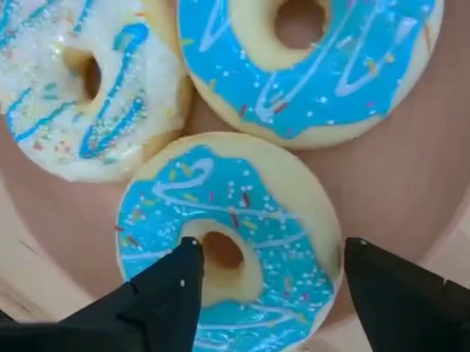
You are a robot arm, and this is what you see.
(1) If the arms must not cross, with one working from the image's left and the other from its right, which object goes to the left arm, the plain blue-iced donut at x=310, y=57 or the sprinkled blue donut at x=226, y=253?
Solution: The sprinkled blue donut.
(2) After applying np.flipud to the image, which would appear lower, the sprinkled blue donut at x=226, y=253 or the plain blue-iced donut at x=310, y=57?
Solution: The plain blue-iced donut.
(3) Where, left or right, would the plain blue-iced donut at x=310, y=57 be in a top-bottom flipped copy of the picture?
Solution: Right.
